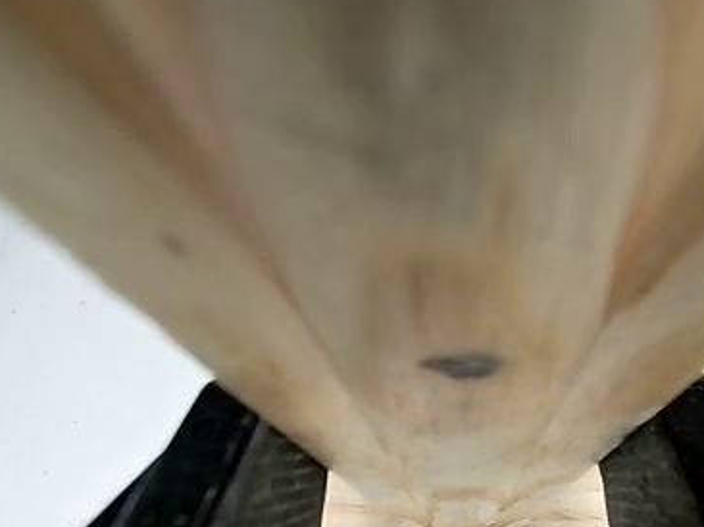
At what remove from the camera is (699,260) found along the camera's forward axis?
0.047 m

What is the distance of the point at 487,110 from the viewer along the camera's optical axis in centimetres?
3.9

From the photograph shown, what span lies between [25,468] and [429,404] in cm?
19.7

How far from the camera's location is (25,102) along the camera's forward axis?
43 mm

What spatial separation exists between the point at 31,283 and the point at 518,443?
0.805ft

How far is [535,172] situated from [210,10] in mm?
23

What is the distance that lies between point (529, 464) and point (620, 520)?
15mm

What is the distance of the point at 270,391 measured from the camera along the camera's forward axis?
0.204 ft

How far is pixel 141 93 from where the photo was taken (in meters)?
0.042

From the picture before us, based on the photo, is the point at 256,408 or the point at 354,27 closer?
the point at 354,27

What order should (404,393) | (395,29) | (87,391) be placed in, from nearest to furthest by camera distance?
(395,29) < (404,393) < (87,391)

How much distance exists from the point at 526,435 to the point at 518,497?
3.4 centimetres

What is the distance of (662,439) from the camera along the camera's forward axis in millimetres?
59

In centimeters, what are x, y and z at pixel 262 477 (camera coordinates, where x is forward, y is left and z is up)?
(6.4, 1.0, -2.3)

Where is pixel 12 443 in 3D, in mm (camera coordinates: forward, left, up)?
(216, 114, -62)

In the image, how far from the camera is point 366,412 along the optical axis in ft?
0.203

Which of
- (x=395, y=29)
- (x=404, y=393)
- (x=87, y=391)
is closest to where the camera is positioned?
(x=395, y=29)

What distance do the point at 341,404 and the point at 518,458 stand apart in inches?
0.95

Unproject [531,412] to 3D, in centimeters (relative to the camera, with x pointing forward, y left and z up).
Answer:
(5.9, -1.9, -1.6)

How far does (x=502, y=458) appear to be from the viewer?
0.068m

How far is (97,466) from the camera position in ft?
0.680

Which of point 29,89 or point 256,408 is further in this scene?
point 256,408
